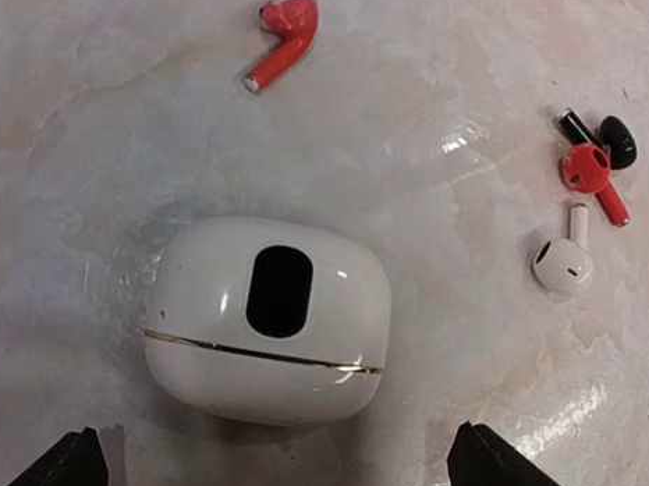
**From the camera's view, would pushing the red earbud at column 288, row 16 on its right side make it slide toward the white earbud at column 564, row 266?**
no

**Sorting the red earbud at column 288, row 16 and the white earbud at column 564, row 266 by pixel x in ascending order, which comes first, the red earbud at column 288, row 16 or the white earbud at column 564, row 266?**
the red earbud

